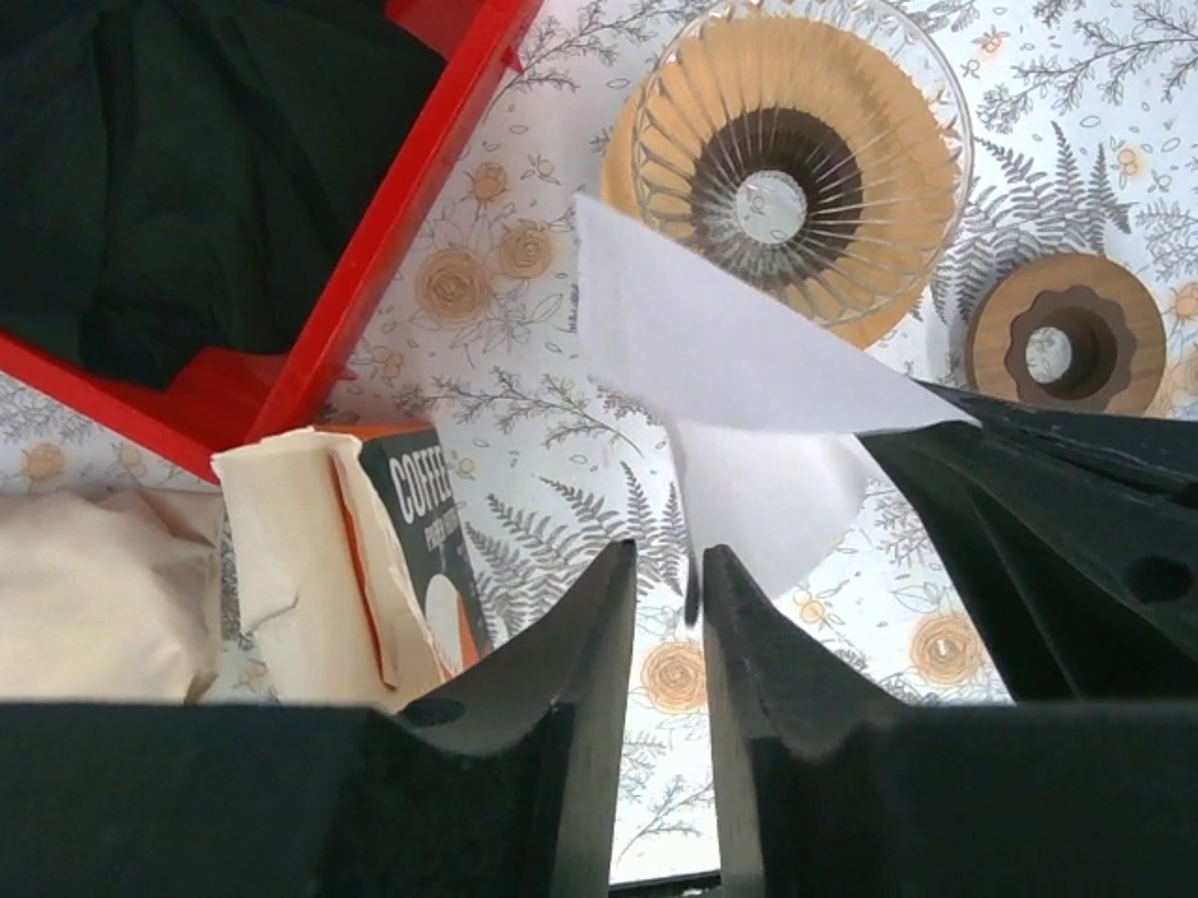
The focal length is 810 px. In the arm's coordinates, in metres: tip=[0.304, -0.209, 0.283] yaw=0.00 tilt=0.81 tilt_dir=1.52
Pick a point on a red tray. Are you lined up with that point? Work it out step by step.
Red tray: pixel (238, 397)
Spot straight below the gripper: (648, 458)
Offset right in the image ≈ -0.209 m
Offset up in the image ≈ 0.030 m
Image right, in the arm's axes = (cos(yaw), sin(yaw)) = (cos(0.00), sin(0.00)) = (1.000, 0.000)
Image up, in the arm's axes = (-sin(yaw), cos(yaw)) = (0.000, 1.000)
Move = offset right × image right + offset up × image up = -0.209 × (1.000, 0.000) + 0.030 × (0.000, 1.000) = (-0.209, 0.030) m
Target = tip + move = (0.304, -0.209) + (-0.209, 0.030) = (0.095, -0.179) m
Length of the move = √((-0.209)² + 0.030²) = 0.211 m
Lined up (within 0.02 m)? 0.211 ≥ 0.02, so no
